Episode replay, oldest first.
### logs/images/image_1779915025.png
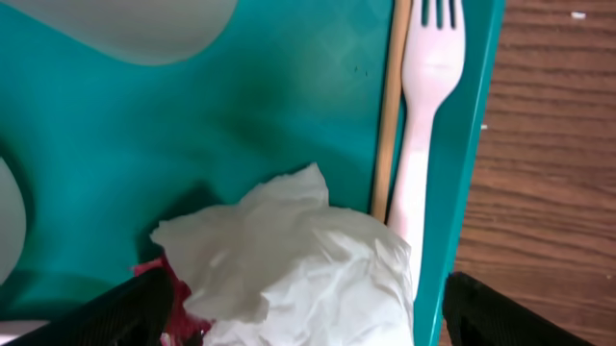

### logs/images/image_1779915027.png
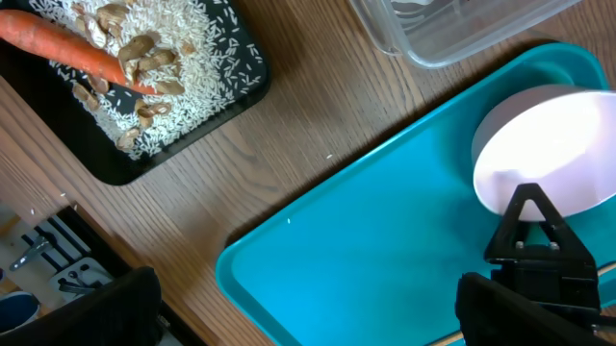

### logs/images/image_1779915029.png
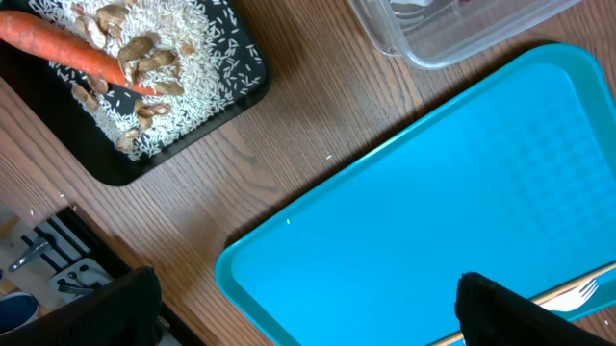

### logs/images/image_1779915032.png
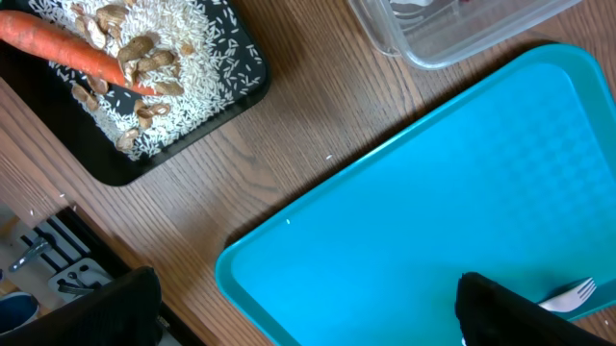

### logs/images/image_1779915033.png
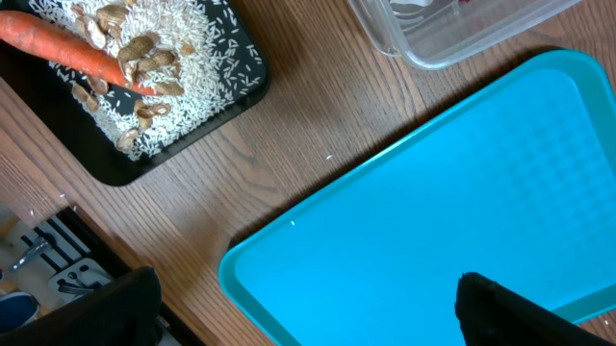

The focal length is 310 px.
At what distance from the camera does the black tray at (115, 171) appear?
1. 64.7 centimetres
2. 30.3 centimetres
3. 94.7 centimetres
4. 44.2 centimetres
2

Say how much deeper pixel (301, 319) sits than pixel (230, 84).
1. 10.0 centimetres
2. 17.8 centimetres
1

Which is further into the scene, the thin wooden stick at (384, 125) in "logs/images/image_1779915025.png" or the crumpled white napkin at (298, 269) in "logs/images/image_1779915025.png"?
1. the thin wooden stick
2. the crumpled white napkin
1

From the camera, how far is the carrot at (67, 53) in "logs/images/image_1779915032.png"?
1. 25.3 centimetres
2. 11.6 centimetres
1

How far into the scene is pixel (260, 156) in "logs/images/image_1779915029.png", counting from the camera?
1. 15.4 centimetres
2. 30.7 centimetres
2

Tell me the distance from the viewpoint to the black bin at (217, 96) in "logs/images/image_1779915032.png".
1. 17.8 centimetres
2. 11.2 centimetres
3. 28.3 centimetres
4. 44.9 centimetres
3

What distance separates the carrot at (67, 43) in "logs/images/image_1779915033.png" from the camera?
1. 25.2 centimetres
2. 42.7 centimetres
1

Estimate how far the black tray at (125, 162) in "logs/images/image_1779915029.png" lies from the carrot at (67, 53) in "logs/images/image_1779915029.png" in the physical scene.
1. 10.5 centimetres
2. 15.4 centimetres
1

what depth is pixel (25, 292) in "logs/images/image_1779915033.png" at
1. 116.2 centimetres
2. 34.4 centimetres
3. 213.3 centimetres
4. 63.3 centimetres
2

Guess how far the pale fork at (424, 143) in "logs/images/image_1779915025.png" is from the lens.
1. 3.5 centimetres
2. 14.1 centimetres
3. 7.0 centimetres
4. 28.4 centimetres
2

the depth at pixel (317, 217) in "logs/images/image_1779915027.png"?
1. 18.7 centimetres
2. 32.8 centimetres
2

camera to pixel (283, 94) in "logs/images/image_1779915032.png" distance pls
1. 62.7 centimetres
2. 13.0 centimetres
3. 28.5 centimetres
3

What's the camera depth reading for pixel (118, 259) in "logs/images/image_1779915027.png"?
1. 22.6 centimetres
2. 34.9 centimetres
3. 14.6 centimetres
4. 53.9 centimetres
2

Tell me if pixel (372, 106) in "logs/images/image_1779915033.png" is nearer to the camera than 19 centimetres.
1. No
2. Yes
1

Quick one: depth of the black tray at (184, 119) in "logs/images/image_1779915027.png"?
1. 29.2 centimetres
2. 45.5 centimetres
1

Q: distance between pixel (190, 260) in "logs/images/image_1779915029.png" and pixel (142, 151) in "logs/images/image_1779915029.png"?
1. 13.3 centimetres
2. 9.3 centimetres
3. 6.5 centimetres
1

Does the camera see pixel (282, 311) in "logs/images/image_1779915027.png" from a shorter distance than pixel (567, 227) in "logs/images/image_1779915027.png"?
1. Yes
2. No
2

